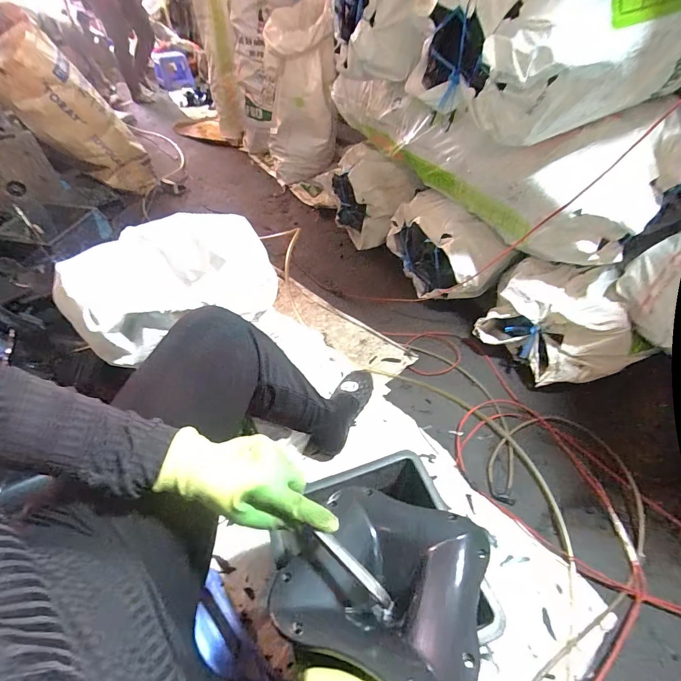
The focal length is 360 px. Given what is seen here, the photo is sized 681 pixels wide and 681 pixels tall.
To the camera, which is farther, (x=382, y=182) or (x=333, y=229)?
(x=333, y=229)

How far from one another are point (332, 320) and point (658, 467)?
91.4cm

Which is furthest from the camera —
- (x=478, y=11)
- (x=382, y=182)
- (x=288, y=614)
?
(x=382, y=182)

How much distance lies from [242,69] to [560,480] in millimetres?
2340

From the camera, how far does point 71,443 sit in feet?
1.137

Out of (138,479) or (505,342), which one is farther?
(505,342)

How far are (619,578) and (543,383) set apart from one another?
42.9 centimetres

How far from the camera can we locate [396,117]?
1081mm

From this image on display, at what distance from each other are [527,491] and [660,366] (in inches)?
19.57

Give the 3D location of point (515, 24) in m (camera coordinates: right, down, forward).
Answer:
(0.268, -0.484, 0.554)

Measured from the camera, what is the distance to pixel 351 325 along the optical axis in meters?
1.130

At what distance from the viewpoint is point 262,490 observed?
35.0cm

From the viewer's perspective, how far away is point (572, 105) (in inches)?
24.80

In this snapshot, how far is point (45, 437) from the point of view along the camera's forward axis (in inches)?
13.28

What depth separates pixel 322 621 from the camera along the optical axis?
0.323m

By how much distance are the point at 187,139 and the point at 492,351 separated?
2412 millimetres

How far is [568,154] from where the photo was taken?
757 mm

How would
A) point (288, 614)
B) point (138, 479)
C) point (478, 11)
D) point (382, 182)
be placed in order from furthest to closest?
point (382, 182), point (478, 11), point (138, 479), point (288, 614)

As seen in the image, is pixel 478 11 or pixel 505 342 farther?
pixel 505 342

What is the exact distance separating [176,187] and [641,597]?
2.169 meters

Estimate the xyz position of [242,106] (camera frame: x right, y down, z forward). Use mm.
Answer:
(-588, -1400, 2160)

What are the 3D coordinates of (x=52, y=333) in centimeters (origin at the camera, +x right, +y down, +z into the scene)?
(-70.9, -1.7, 88.9)

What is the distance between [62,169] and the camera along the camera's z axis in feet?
5.350
